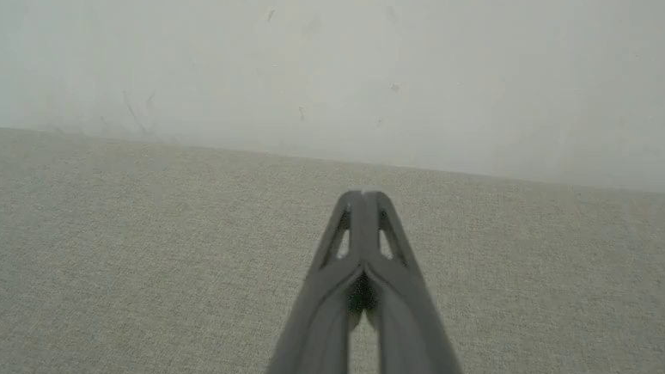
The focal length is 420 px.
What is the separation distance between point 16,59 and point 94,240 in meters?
0.518

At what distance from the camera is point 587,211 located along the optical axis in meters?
0.349

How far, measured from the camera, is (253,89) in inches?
23.44

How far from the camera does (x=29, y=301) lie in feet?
0.922

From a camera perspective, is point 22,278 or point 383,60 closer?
point 22,278

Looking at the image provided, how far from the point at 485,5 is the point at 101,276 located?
17.72 inches

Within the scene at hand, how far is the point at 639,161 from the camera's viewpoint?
517mm

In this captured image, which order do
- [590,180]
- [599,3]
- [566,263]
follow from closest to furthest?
[566,263] → [599,3] → [590,180]

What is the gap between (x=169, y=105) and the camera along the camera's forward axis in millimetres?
643

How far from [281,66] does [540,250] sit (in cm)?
39.9

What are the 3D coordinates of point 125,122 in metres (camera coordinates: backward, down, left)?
(-0.684, -0.102, 0.326)

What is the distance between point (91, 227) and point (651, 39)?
1.908 feet

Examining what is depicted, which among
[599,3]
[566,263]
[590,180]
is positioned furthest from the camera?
[590,180]

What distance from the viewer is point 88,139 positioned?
459 mm

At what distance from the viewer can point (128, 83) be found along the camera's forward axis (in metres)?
0.638

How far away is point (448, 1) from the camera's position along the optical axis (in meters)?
0.464

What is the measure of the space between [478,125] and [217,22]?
36.9 centimetres

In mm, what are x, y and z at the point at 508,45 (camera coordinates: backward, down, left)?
(-476, -167, -208)

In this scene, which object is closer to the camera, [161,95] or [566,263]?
[566,263]

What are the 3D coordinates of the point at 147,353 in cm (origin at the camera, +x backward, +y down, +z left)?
(-24.9, 9.1, 10.2)

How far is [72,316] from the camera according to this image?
0.270 meters

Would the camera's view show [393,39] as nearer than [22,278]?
No

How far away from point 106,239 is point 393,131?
375mm
